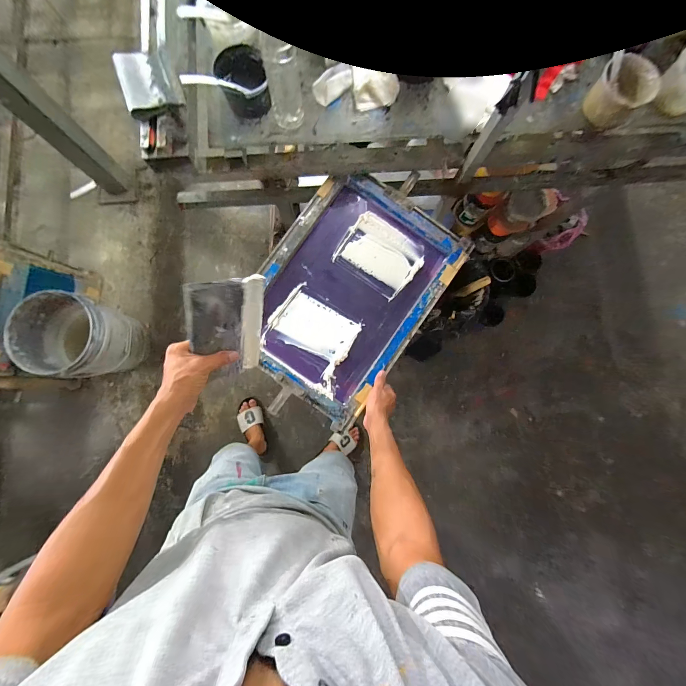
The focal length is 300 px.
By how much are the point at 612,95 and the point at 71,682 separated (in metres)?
1.101

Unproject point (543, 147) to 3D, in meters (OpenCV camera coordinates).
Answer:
(0.463, -0.453, 0.692)

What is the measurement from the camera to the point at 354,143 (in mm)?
662

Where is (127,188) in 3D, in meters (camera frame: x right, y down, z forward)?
(-1.030, -0.739, 1.427)

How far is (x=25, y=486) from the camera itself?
121.4cm

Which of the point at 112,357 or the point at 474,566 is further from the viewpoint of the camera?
the point at 474,566

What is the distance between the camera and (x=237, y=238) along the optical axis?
1.453 meters

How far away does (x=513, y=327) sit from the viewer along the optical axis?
1346mm

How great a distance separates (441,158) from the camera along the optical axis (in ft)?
2.317

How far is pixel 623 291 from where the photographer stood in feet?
4.676

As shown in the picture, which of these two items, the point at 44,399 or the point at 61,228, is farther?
the point at 61,228

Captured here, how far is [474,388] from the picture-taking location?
138.4 centimetres

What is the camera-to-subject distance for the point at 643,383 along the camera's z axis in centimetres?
137.2

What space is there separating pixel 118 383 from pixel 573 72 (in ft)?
6.095

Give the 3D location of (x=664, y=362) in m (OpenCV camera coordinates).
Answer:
(1.426, 0.086, 1.326)

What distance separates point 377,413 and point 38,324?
4.295 ft

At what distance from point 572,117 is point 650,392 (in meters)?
1.348

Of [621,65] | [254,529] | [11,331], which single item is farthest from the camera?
[11,331]

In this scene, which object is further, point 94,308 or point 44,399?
point 44,399

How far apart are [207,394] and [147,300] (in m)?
0.539

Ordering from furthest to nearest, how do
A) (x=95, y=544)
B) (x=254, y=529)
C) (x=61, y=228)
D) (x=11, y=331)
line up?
1. (x=61, y=228)
2. (x=11, y=331)
3. (x=254, y=529)
4. (x=95, y=544)

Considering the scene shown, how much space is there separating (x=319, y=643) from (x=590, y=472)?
1636 millimetres

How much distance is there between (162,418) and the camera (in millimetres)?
406
